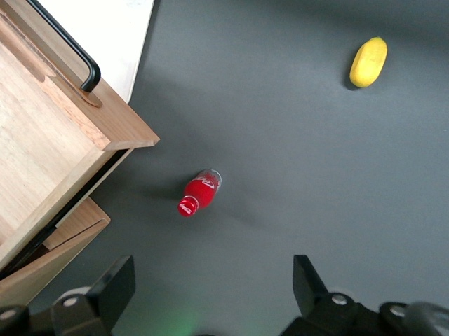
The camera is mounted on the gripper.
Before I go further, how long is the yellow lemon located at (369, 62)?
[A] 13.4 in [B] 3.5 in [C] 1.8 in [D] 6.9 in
[B] 3.5 in
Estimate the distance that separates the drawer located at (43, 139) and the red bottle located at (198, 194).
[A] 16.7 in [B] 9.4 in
[B] 9.4 in
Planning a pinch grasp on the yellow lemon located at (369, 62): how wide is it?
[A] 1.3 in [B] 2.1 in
[B] 2.1 in
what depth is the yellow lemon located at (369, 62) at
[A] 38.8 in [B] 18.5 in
[B] 18.5 in
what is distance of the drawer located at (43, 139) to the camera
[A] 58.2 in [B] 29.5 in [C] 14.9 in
[C] 14.9 in
